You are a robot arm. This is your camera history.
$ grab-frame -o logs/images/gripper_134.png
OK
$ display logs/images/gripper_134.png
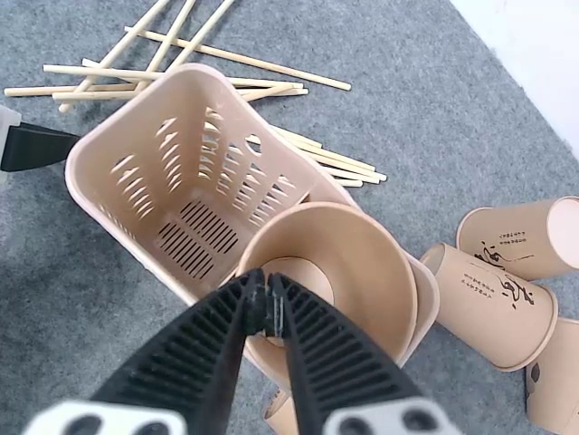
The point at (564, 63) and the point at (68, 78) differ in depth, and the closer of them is the point at (68, 78).
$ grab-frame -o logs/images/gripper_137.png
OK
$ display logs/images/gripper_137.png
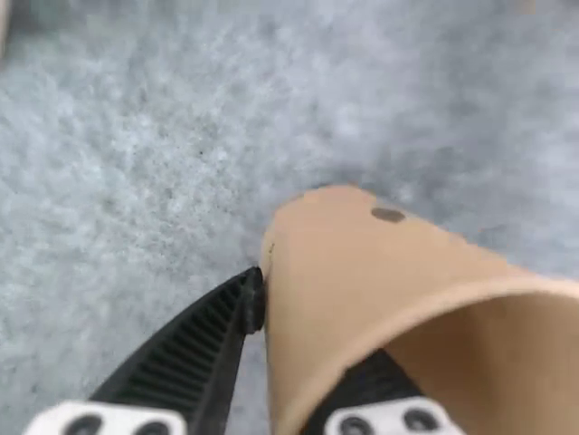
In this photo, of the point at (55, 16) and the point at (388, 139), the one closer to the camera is the point at (55, 16).
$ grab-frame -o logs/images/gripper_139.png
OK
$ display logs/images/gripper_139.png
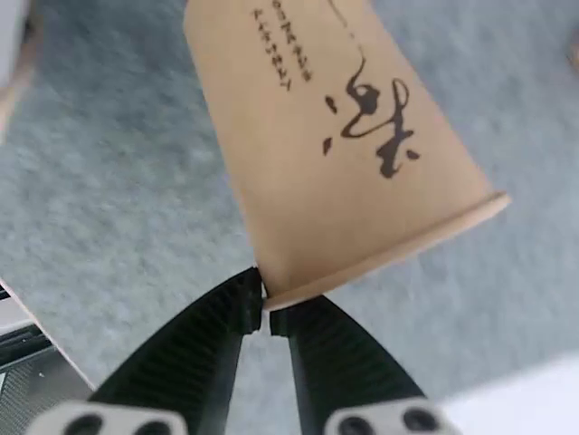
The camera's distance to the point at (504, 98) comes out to 26.2 centimeters.
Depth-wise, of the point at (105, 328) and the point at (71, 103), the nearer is the point at (71, 103).
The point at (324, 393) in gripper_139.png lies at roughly 8.7 centimeters from the camera.
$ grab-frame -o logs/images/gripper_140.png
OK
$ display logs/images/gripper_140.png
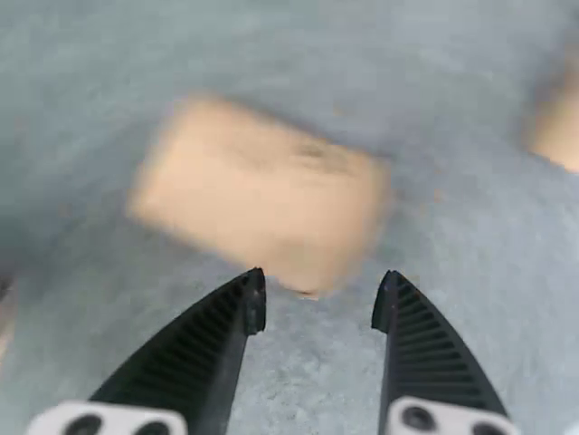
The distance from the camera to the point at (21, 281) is 19.9 centimeters.
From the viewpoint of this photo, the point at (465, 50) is 24.8 centimeters away.
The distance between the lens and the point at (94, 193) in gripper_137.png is 16.6 centimeters.
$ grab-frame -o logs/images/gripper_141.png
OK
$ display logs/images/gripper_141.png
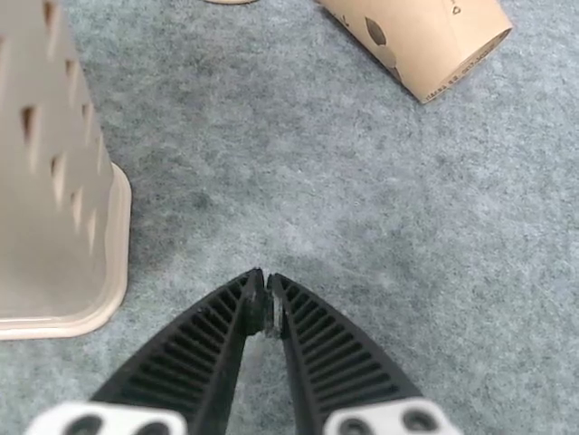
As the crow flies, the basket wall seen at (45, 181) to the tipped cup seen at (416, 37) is 17.4 centimeters.
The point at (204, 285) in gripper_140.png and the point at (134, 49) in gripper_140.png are 13.0 centimeters apart.
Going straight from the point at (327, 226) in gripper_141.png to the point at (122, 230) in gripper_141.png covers 8.8 centimeters.
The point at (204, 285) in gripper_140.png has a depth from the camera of 24.0 centimeters.
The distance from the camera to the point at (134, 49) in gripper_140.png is 18.4 centimeters.
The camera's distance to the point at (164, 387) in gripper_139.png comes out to 8.5 centimeters.
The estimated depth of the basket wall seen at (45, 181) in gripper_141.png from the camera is 8.8 centimeters.
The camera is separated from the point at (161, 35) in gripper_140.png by 18.7 centimeters.
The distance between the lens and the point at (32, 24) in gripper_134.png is 31.1 centimeters.
